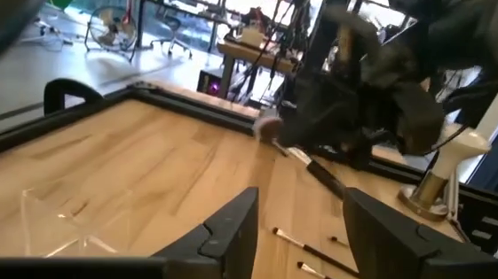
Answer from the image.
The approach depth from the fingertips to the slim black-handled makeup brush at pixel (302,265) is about 19.0 centimeters.
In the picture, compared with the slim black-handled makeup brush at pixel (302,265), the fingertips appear higher.
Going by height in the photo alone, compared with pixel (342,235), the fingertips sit higher.
